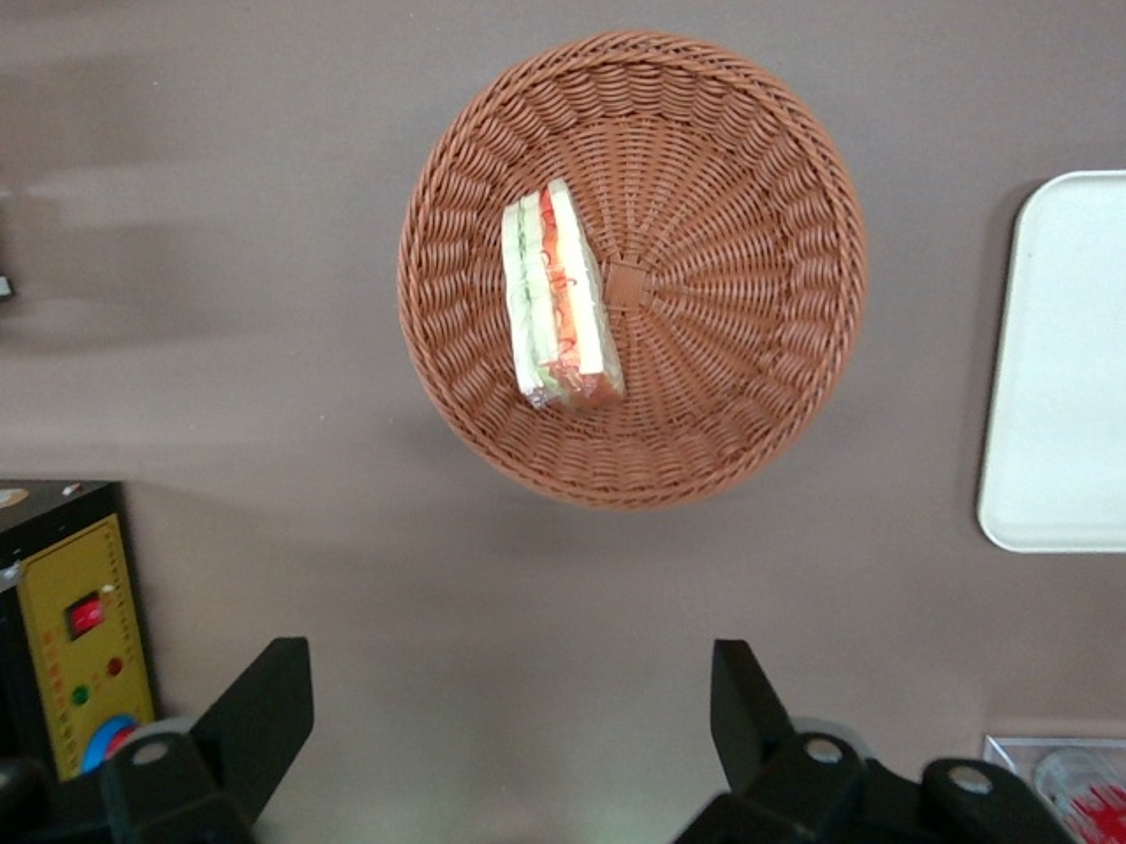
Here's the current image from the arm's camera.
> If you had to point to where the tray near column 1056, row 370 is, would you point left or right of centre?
right
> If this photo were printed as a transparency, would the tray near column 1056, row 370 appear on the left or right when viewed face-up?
right
